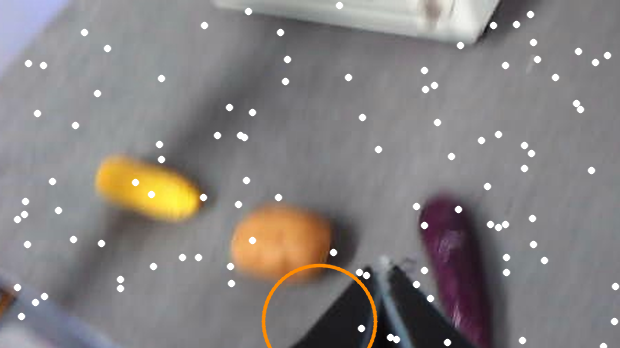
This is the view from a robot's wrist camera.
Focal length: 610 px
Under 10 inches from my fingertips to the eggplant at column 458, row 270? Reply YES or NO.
NO
